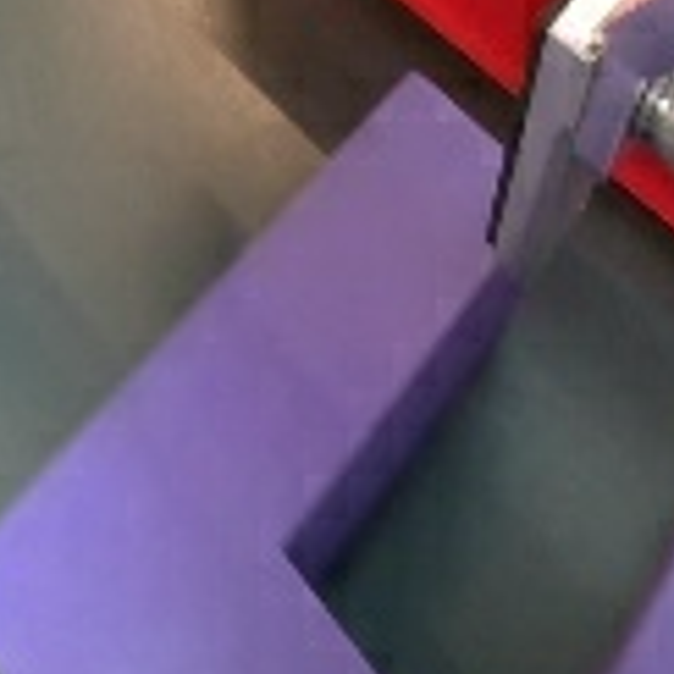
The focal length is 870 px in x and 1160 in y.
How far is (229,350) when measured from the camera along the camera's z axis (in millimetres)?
133

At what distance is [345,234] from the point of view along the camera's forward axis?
141 millimetres

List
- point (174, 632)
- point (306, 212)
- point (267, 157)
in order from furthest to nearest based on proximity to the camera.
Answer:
1. point (267, 157)
2. point (306, 212)
3. point (174, 632)

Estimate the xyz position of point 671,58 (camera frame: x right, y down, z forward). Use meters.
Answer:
(0.041, -0.026, 0.106)

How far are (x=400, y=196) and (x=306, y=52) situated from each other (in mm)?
63

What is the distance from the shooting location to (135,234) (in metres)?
0.175

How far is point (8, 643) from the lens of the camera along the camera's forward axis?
0.375 ft

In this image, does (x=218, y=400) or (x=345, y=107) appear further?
(x=345, y=107)

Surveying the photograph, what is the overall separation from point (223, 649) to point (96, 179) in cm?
9.2

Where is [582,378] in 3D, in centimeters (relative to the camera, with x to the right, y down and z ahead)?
(4.6, 0.5, 16.8)

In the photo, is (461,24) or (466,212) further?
(461,24)

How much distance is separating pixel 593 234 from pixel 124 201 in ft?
0.321

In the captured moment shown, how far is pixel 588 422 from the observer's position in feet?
0.540

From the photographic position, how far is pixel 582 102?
116mm

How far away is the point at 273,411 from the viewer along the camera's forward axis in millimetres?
129

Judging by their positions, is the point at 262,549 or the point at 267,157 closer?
the point at 262,549

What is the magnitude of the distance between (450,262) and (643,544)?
5.2 cm

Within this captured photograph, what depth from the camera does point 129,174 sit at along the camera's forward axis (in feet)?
0.594

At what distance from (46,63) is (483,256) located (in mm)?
110

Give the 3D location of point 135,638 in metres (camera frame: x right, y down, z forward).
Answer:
(-0.027, 0.029, 0.116)

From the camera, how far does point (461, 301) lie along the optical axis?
13.8 cm

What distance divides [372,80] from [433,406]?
0.068 meters

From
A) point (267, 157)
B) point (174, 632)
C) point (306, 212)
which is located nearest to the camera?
point (174, 632)
